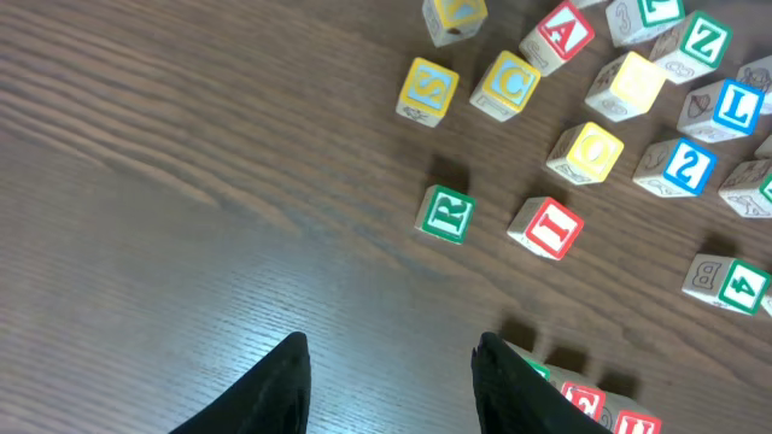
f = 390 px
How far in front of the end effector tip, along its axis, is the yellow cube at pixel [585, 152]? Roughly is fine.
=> Approximately 17 centimetres
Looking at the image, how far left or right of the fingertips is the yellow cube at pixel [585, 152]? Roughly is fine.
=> 13 centimetres right
